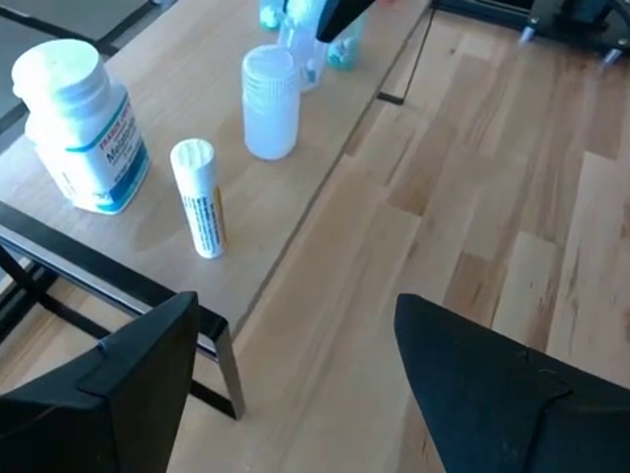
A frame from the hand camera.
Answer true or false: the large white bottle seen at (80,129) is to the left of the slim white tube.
true
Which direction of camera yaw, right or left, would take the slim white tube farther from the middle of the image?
right
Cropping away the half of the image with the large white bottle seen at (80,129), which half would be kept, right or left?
right
